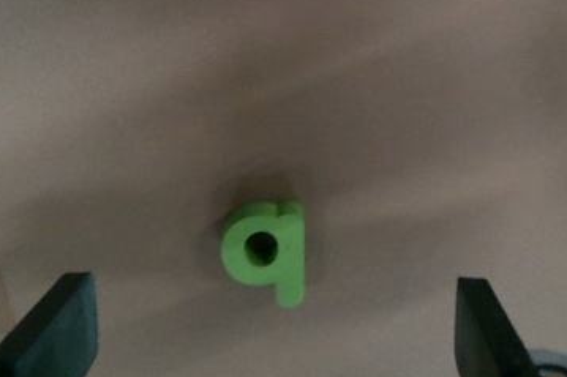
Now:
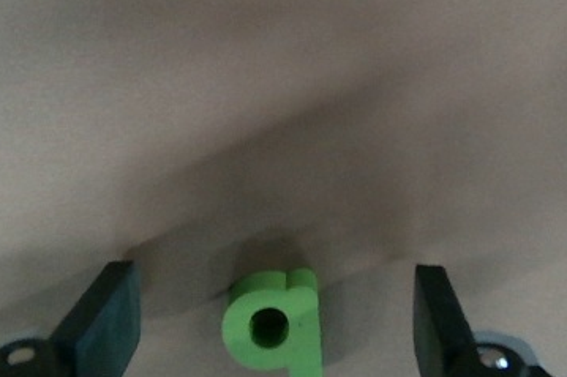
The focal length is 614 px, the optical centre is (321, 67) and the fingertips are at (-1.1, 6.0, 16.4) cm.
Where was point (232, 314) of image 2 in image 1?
[231, 236]
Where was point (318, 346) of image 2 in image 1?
[302, 267]
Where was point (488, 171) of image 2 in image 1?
[453, 125]
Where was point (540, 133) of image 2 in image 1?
[498, 94]
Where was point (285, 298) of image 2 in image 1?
[276, 225]
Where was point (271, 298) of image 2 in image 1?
[264, 223]
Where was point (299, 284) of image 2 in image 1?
[288, 213]
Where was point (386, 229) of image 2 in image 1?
[365, 170]
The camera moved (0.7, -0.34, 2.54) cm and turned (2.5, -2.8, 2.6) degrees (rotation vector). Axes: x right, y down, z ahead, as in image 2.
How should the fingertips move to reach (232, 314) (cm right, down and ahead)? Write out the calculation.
In image 1: (231, 236)
Lens distortion: small
Corrected for the turn = (231, 236) rotated by (-2.5, 2.8, -2.6) degrees = (269, 267)
Disparity in y = 267 − 314 = -47 px
Pixels from centre = 267 − 67 = 200 px
Depth = (focal length × move down − pixels from centre × move ahead) / disparity = (614 × (-0.34) − 200 × 2.54) / (-47) = (-208.76 − 508) / (-47) = -716.76 / (-47) = 15.3 cm
Right of the camera = (x − centre x) × depth / focal length = (232 − 321) × 15.3 / 614 = -2.2 cm
Down from the camera = (y − centre y) × depth / focal length = (314 − 67) × 15.3 / 614 = 6.2 cm
From the fingertips = (right, down, depth) − fingertips = (-2.2, 6.2, 15.3) − (-1.1, 6.0, 16.4) = (-1.1, 0.2, -1.1) cm
Between the fingers? yes
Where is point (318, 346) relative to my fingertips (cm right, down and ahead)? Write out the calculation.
In image 1: (302, 267)
Lens distortion: small
Corrected for the turn = (302, 267) rotated by (-2.5, 2.8, -2.6) degrees = (342, 297)
Disparity in y = 297 − 346 = -49 px
Pixels from centre = 297 − 67 = 230 px
Depth = (focal length × move down − pixels from centre × move ahead) / disparity = (614 × (-0.34) − 230 × 2.54) / (-49) = (-208.76 − 584.2) / (-49) = -792.96 / (-49) = 16.2 cm
Right of the camera = (x − centre x) × depth / focal length = (318 − 321) × 16.2 / 614 = -0.1 cm
Down from the camera = (y − centre y) × depth / focal length = (346 − 67) × 16.2 / 614 = 7.4 cm
From the fingertips = (right, down, depth) − fingertips = (-0.1, 7.4, 16.2) − (-1.1, 6.0, 16.4) = (1.0, 1.4, -0.2) cm
Between the fingers? maybe
